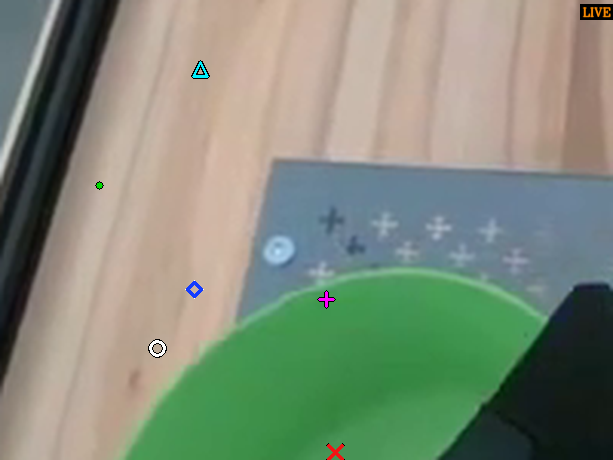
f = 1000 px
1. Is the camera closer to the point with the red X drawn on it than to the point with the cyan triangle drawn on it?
Yes.
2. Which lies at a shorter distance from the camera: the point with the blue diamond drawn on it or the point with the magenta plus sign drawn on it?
The point with the magenta plus sign drawn on it.
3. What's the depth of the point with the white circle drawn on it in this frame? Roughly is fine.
Approx. 47cm.
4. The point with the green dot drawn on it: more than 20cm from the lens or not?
Yes.
